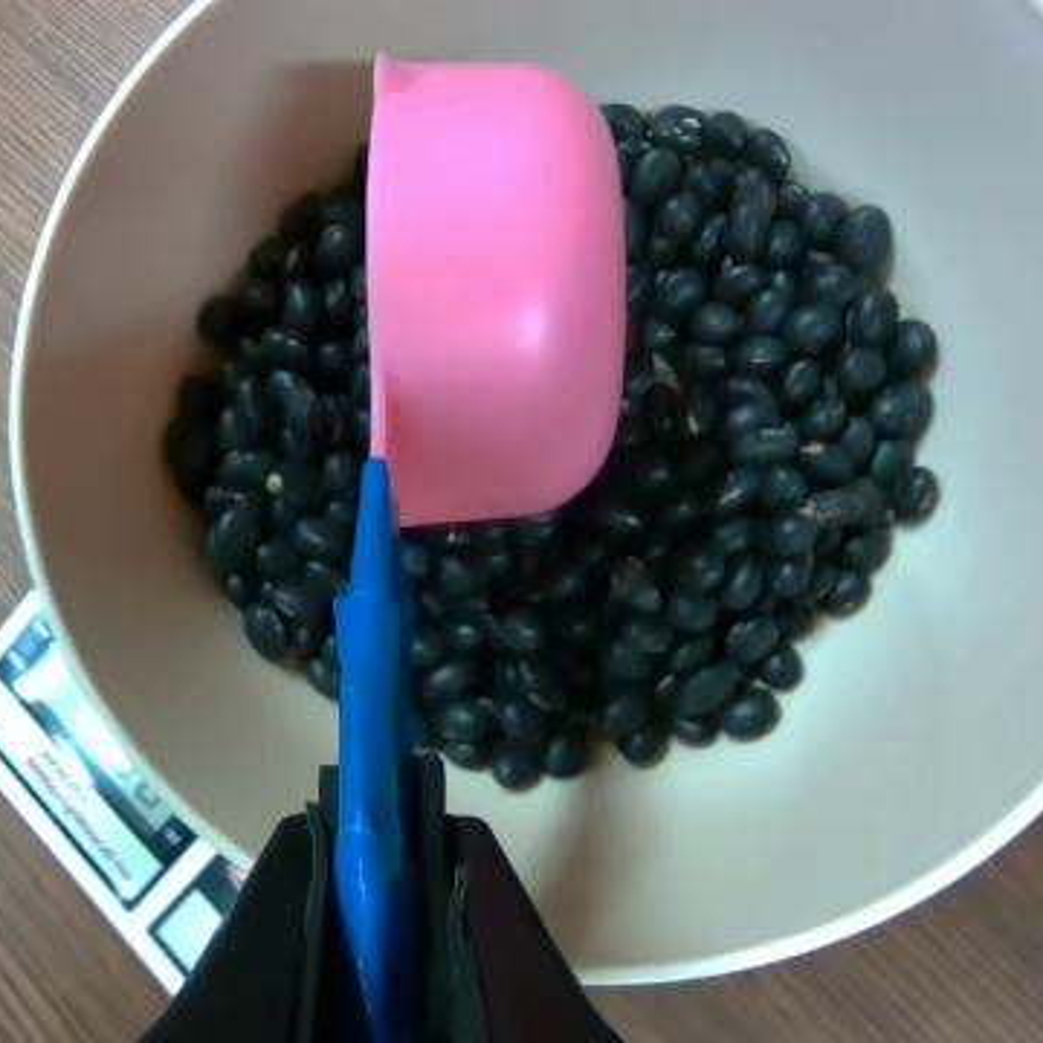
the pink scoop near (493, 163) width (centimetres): 3.6
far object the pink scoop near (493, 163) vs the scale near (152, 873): scale
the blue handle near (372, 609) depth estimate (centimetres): 9.4
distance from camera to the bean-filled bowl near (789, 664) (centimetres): 17.2
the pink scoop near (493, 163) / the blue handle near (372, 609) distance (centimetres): 7.3
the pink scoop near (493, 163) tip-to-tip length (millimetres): 70
